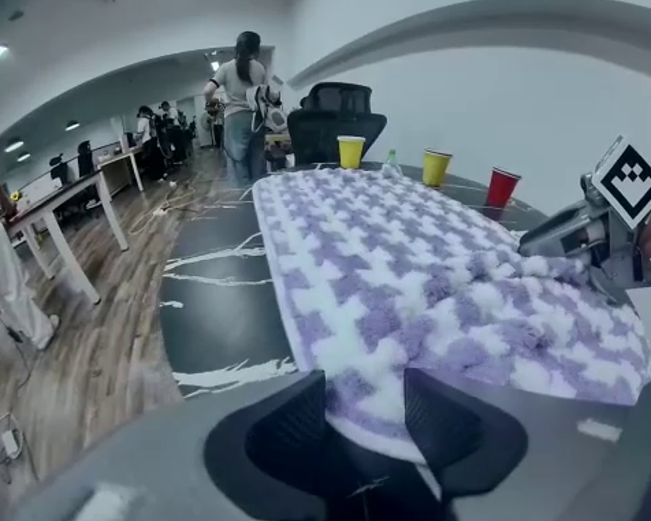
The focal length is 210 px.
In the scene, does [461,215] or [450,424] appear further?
[461,215]

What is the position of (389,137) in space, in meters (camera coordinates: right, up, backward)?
(0.431, 0.897, -1.320)

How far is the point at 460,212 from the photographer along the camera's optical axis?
0.290 meters

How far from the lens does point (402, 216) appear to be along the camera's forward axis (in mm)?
265

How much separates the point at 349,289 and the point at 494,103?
3.612 feet

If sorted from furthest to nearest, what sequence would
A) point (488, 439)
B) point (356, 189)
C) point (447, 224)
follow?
1. point (356, 189)
2. point (447, 224)
3. point (488, 439)

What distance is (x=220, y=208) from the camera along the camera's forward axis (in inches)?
12.72

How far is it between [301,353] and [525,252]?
27.3 centimetres

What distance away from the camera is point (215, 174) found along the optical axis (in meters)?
3.547

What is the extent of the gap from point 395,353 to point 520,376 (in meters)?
0.097

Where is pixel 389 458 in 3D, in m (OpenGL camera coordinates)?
(0.027, -0.098, -0.073)

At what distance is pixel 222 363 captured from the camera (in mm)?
122

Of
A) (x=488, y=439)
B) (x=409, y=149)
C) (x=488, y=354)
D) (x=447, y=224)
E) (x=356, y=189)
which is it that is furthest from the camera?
(x=409, y=149)

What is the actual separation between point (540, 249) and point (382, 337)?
0.224m

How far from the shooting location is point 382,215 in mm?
266

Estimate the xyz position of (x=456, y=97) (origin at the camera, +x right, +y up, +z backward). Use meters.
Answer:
(0.622, 0.846, -0.760)

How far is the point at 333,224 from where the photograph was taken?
0.801 feet

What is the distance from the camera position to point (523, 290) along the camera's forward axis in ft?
0.437

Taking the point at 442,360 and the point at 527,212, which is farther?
the point at 527,212

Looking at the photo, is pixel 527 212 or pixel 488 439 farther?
pixel 527 212

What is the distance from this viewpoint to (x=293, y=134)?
966 millimetres

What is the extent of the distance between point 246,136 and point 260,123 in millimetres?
140

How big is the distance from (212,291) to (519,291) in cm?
27.3
